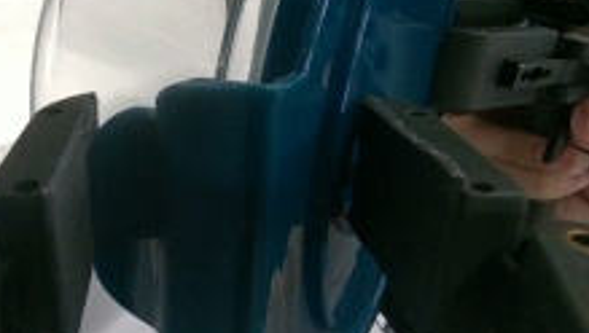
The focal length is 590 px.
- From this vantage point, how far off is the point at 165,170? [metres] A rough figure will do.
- approx. 0.10m
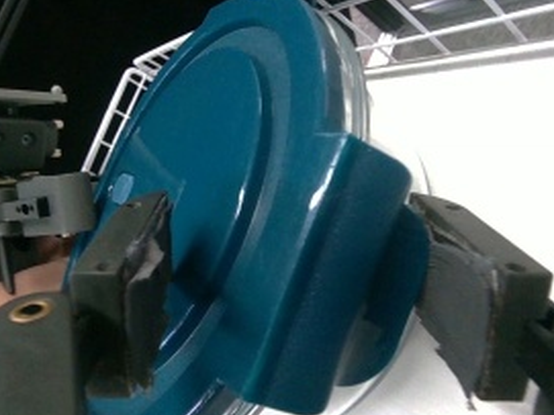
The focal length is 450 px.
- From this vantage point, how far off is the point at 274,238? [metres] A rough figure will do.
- approx. 0.07m
